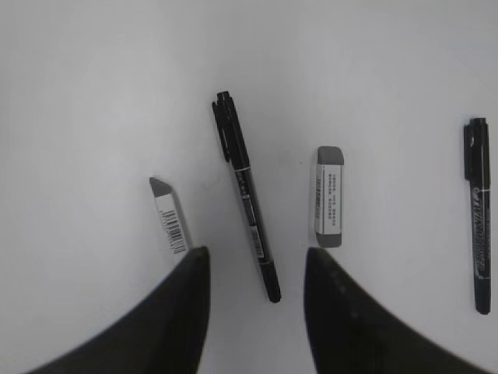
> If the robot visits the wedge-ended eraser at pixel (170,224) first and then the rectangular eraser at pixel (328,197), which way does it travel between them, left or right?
right
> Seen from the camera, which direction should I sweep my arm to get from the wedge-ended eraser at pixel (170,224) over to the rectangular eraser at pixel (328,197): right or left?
right
